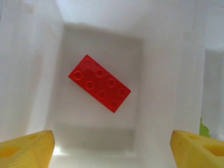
- the tray at (164, 70)–point (138, 82) distance: 6 cm
- point (101, 132) / the red brick at (99, 88) distance: 6 cm
- the tray at (164, 70) camera depth: 12 cm
- the red brick at (99, 88) vs point (162, 150) nearer camera: point (162, 150)
- foreground pick, point (98, 148) vs point (47, 162): point (47, 162)
- depth at point (138, 82): 17 cm
- closer to viewer point (101, 132) vs point (184, 146): point (184, 146)
